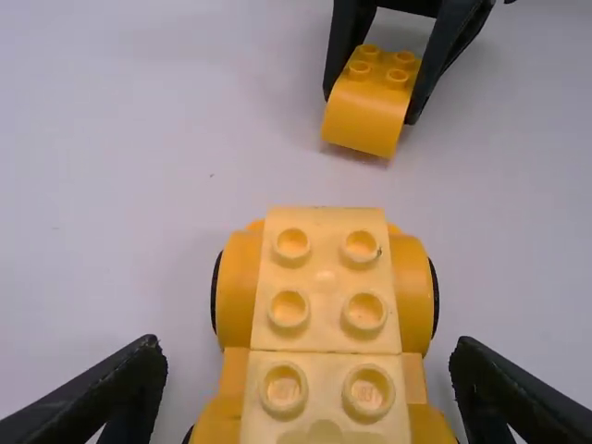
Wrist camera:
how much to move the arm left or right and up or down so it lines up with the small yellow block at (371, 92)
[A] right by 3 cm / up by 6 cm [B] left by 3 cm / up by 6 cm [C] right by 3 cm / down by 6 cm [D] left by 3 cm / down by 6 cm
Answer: A
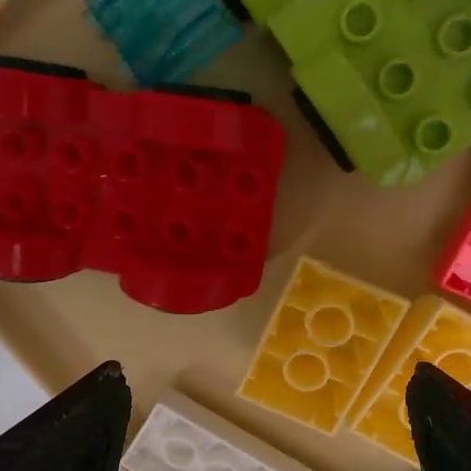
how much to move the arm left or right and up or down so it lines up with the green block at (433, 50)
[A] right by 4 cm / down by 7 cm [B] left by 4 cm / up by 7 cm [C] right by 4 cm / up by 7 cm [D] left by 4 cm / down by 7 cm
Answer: C
